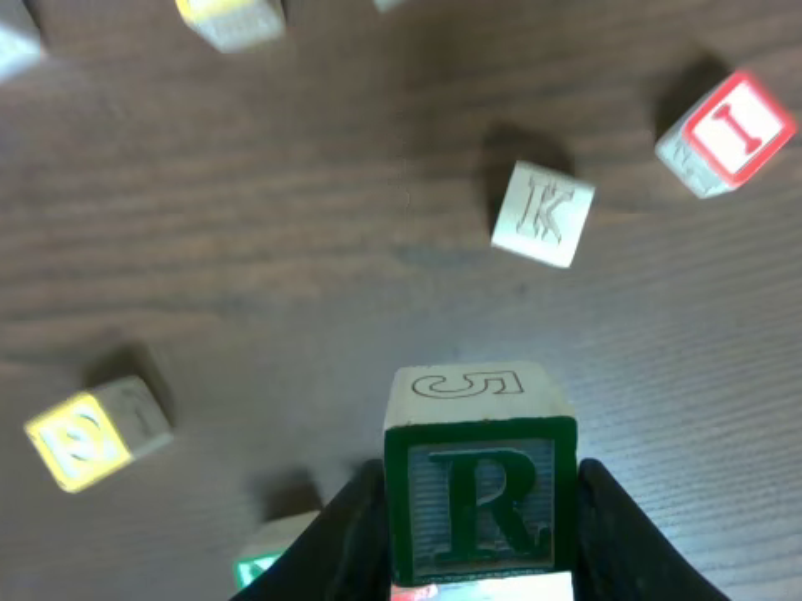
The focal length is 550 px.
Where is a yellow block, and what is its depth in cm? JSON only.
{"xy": [72, 433], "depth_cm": 20.5}
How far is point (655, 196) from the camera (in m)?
0.22
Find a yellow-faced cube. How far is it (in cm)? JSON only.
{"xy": [106, 426], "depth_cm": 20.4}
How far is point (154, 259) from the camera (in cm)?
22.9
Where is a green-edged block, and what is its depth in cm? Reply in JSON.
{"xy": [480, 418], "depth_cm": 8.2}
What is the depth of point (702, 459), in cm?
23.0
